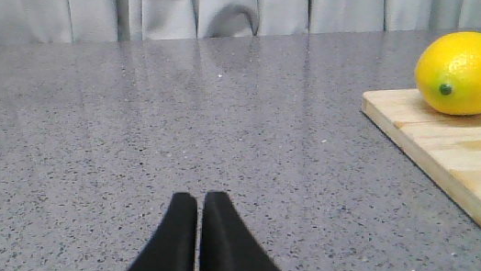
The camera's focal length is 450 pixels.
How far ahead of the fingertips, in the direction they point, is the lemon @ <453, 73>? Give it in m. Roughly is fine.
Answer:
~0.21 m.
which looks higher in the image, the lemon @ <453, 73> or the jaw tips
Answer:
The lemon @ <453, 73>.
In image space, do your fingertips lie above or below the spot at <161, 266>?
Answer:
Above.
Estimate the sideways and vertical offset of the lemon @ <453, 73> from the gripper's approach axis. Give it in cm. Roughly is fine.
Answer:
Right: 19 cm, down: 3 cm.
